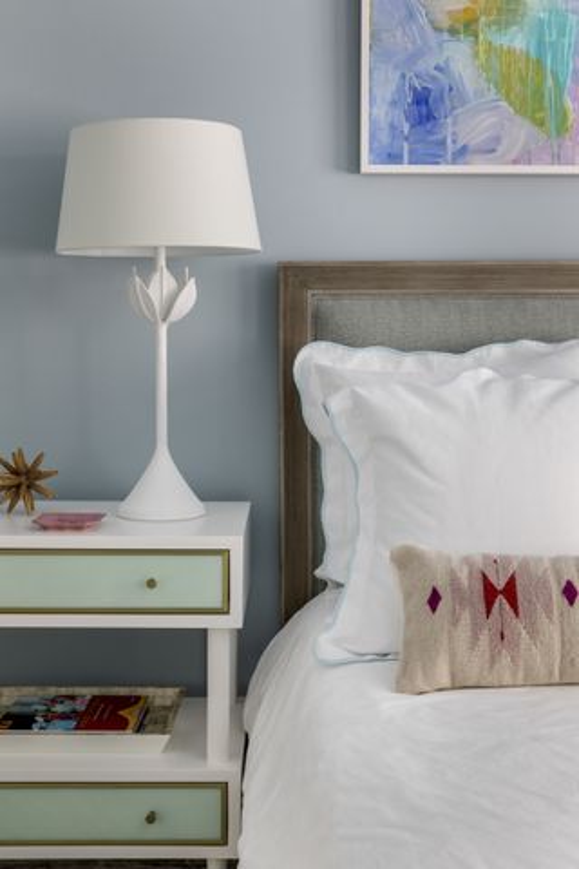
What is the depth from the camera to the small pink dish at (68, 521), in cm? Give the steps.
Edge pixels: (32, 521), (102, 521)
Physical span across the line of sight ≈ 12.8 cm
Span in pixels = 102 - 32 = 70 px
Focal length ≈ 1140 px
Distance = focal length * physical span / span in pixels = 1140 * 12.8 / 70 = 208.5 cm
